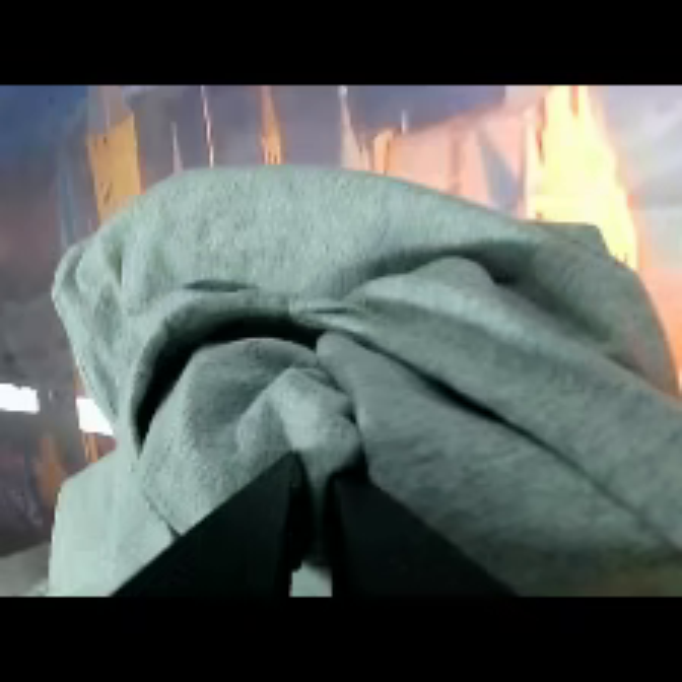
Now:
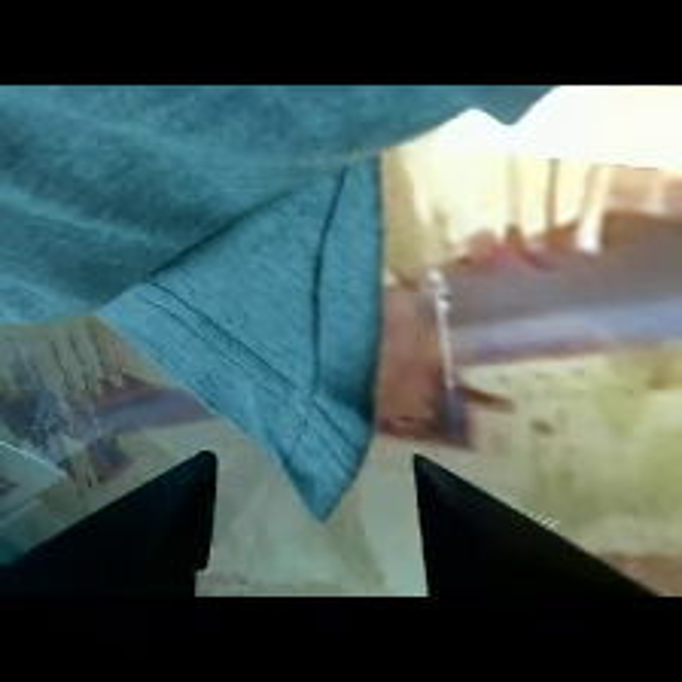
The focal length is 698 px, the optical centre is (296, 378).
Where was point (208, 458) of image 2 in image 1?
on the gripper
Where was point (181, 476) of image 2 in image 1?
on the gripper
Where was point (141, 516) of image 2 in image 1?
on the gripper
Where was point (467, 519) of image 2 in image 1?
on the gripper
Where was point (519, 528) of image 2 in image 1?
on the gripper
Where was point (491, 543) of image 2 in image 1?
on the gripper
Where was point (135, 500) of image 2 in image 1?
on the gripper
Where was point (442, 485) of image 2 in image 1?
on the gripper
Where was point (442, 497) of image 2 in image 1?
on the gripper
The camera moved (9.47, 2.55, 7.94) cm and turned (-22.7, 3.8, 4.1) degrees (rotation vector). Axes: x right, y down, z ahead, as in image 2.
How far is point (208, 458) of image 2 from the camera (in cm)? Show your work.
Same point in image 1: it moves with the camera, so can't triangulate
Depth by eye ≈ 18.5 cm
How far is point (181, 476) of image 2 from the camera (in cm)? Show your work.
Same point in image 1: it moves with the camera, so can't triangulate
Depth by eye ≈ 16.9 cm
